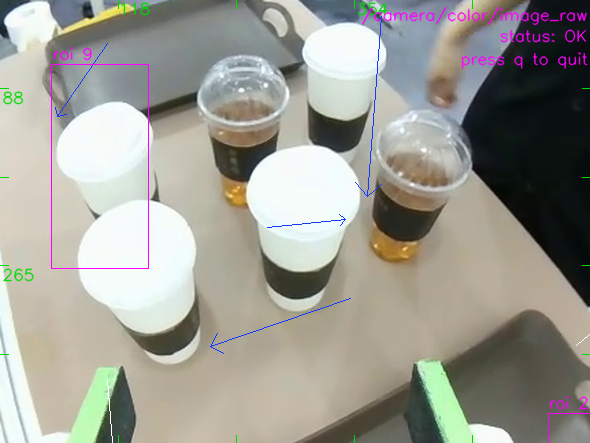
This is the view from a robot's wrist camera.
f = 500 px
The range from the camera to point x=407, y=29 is 247.1 centimetres.
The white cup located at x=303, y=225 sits 36.9 centimetres from the camera.
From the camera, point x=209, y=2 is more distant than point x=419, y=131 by 43.4 centimetres.
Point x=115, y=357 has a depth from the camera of 46.2 centimetres.
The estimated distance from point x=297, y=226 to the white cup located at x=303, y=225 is 0.4 centimetres.
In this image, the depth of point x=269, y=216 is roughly 37.6 centimetres.
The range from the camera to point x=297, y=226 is 36.9 centimetres.
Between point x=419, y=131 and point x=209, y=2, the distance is 60.7 centimetres.
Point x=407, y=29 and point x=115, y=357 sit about 244.7 centimetres from each other.
